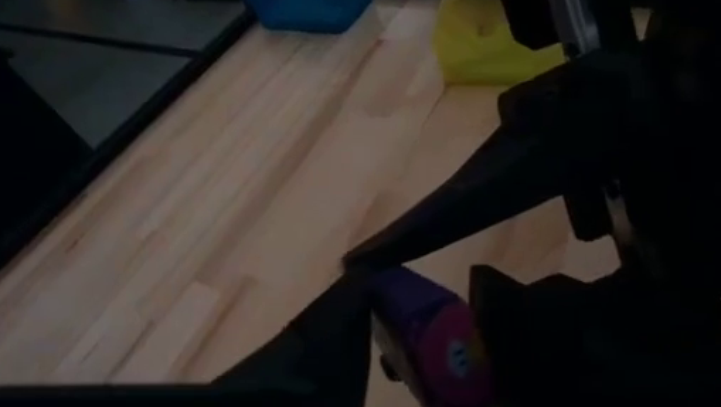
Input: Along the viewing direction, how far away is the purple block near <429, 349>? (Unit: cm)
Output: 9 cm
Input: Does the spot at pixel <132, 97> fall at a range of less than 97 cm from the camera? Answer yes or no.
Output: no
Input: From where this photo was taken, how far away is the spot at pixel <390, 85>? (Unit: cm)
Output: 59 cm
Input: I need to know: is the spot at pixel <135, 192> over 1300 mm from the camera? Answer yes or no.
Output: no
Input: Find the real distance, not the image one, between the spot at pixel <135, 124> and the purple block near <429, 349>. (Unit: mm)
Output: 670 mm
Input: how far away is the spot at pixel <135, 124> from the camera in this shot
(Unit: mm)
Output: 654 mm
